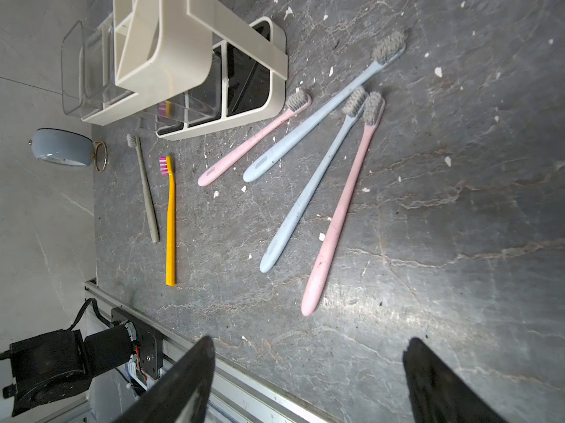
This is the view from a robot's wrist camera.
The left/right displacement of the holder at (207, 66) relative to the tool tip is 7.6 cm left.
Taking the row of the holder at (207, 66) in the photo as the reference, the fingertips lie below it.
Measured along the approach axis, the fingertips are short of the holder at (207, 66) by 12.8 cm.
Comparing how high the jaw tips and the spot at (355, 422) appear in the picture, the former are higher.
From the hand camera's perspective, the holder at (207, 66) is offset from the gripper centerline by 9.9 cm up.
